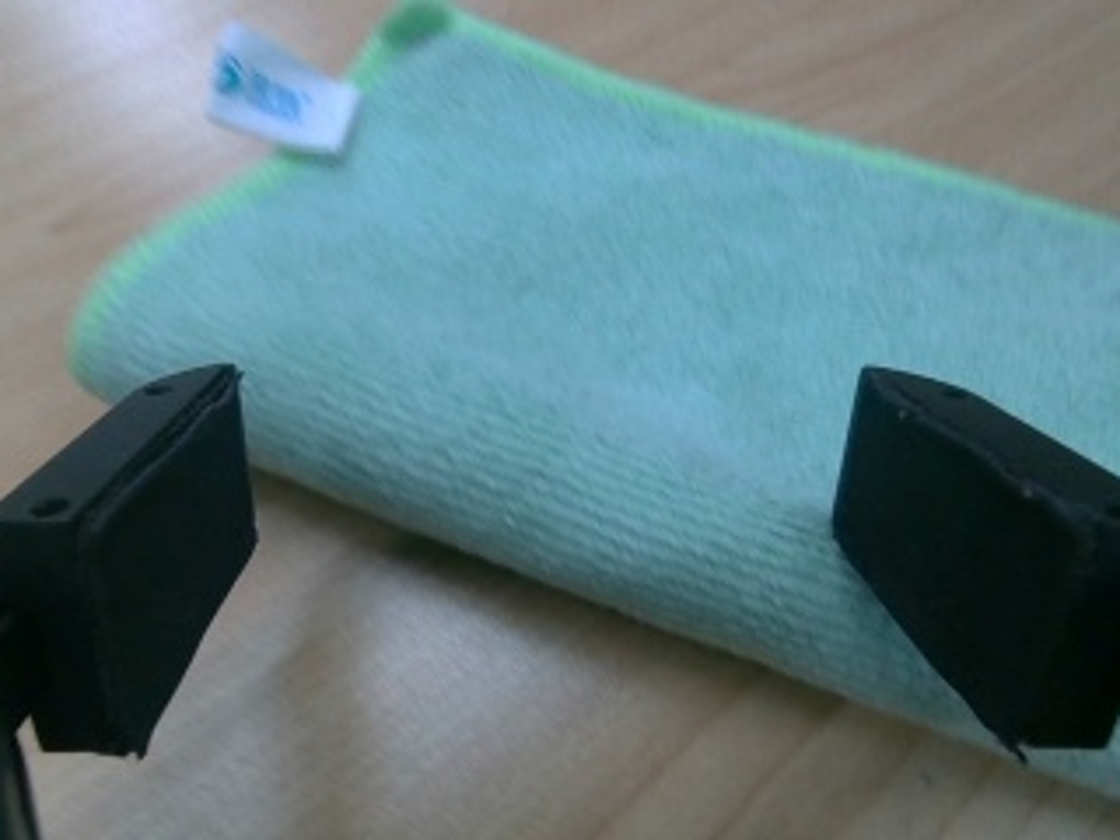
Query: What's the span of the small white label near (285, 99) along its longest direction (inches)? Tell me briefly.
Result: Roughly 1.1 inches at its longest.
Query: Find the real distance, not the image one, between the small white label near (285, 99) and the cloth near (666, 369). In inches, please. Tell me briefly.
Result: My estimate is 4.0 inches.
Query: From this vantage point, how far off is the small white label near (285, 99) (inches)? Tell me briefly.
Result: 6.4 inches.
